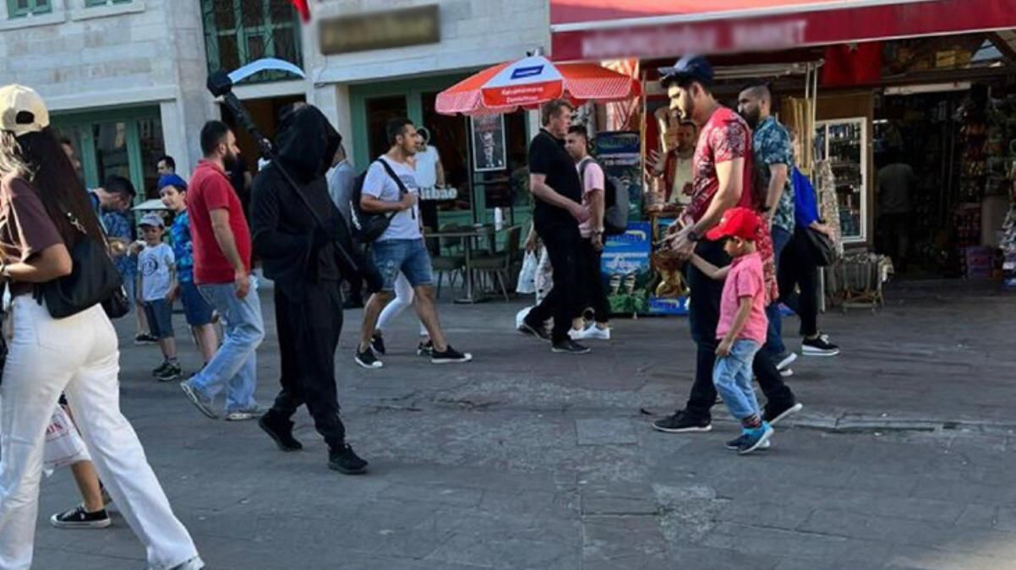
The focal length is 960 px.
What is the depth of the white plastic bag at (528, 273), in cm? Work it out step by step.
Edge pixels: (530, 252), (524, 294)
Real size ≈ 38.5 cm
Size in the image = sqrt((530 - 524)^2 + (294 - 252)^2) = 42 px
Distance = focal length * real size / size in the image = 960 * 38.5 / 42 = 880.0 cm
